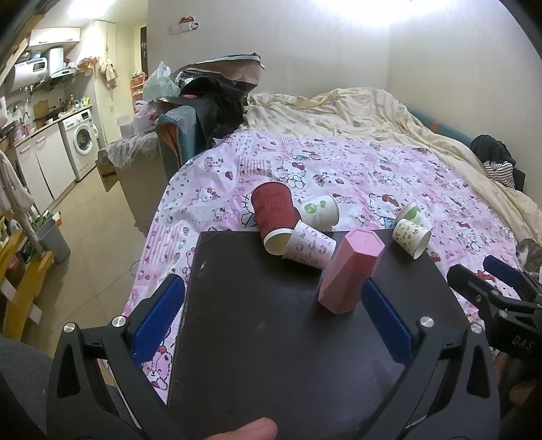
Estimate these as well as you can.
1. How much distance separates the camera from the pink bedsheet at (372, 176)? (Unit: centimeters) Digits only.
62.2
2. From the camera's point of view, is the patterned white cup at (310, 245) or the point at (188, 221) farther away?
point at (188, 221)
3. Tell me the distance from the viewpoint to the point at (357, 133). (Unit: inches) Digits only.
41.6
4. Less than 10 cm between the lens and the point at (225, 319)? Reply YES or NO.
NO.
